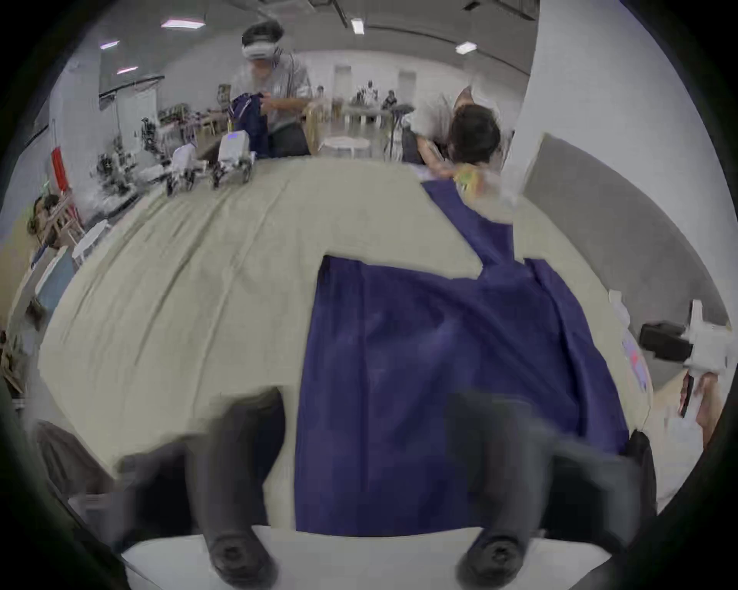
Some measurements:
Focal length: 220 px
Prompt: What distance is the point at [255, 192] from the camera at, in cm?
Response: 56.4

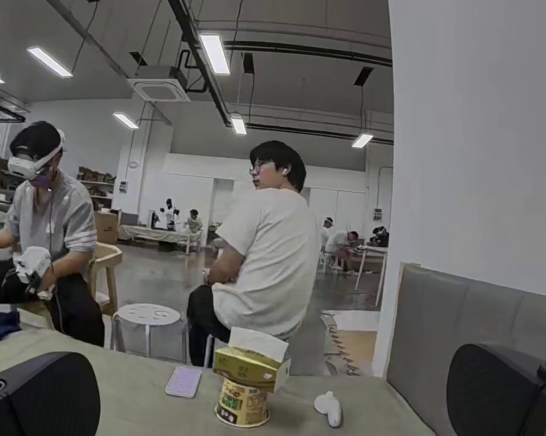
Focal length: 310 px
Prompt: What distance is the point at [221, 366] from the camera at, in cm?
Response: 64.9

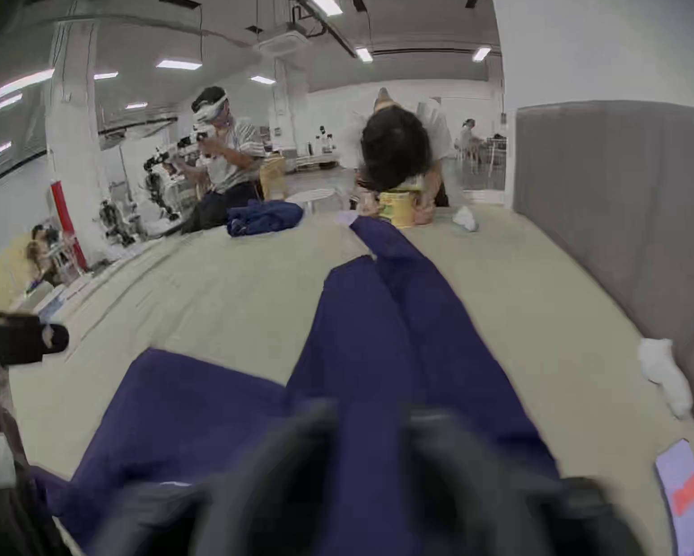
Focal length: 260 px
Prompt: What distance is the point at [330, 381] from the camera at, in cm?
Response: 25.4

